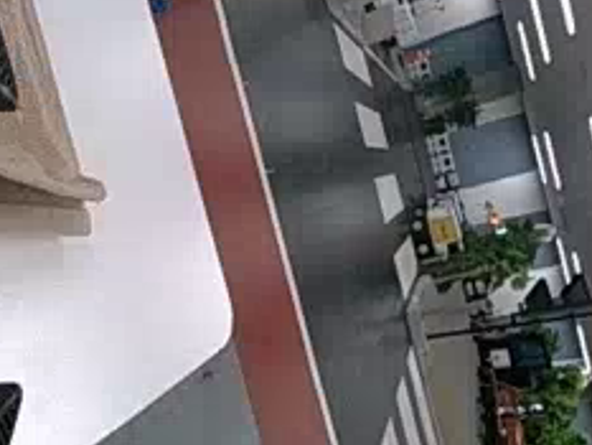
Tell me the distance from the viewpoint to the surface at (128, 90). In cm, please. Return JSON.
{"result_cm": 45}
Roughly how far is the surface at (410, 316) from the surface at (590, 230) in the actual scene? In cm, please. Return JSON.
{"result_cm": 530}
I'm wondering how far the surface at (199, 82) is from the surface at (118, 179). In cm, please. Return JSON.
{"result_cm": 232}
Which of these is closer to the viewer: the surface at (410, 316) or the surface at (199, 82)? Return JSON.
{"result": "surface at (199, 82)"}
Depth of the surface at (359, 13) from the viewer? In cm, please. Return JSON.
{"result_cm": 788}
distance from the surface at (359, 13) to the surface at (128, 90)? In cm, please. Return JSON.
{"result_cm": 800}
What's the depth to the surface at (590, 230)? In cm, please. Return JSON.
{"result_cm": 1034}
